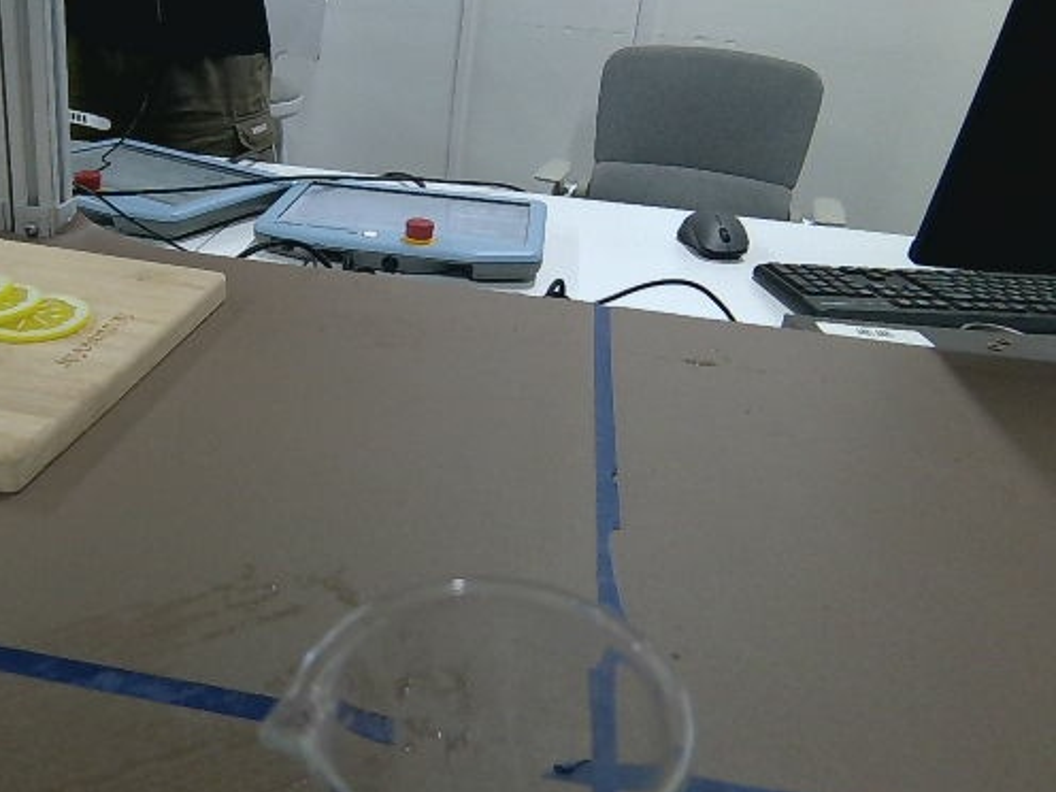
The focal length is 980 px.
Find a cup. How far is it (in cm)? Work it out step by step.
Position in the image: (473, 710)
Opposite edges: (271, 711), (690, 711)
Size in the image = 690 - 271 = 419 px
True size: about 13.1 cm
Depth = focal length * true size / size in the image = 980 * 13.1 / 419 = 30.6 cm
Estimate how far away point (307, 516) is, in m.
0.40
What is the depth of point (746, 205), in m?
2.00
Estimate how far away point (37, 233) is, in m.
0.67
